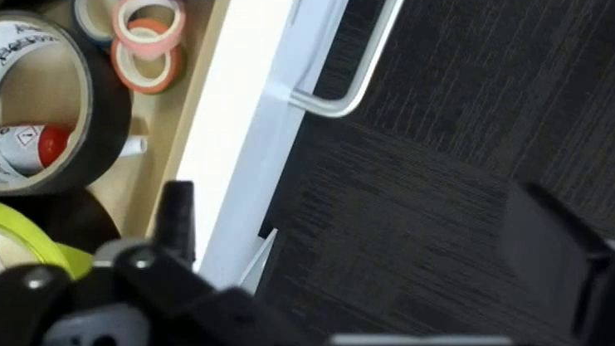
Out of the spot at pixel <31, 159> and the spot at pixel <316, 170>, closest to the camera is the spot at pixel <31, 159>.
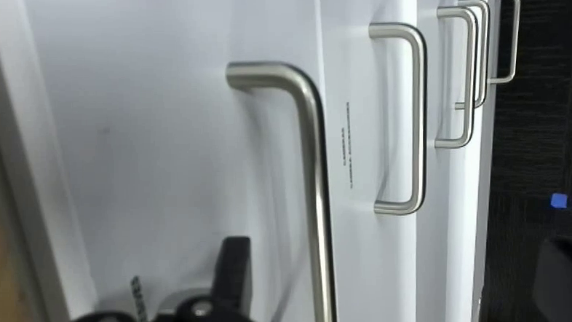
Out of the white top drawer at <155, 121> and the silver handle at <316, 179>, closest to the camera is the white top drawer.
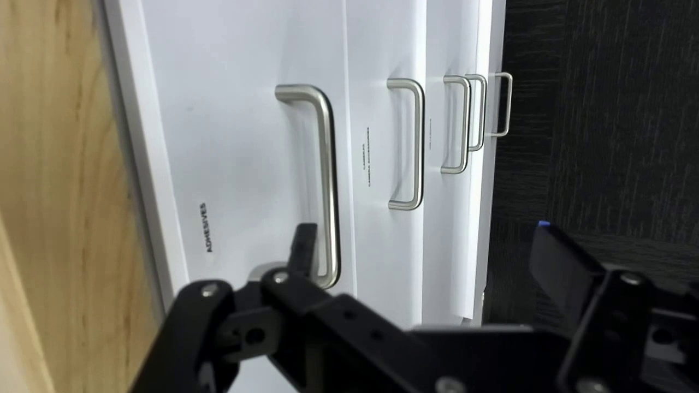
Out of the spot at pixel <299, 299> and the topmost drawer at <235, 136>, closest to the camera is the spot at pixel <299, 299>.
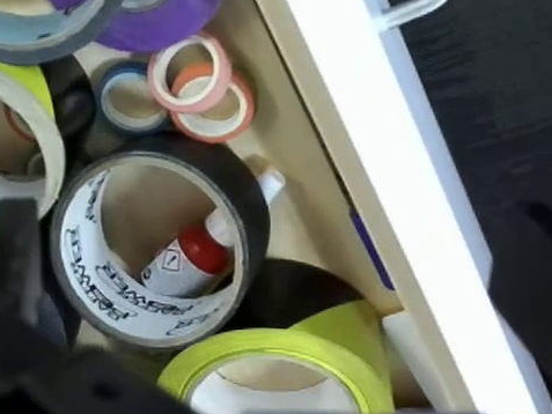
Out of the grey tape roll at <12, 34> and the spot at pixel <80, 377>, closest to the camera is the spot at pixel <80, 377>.
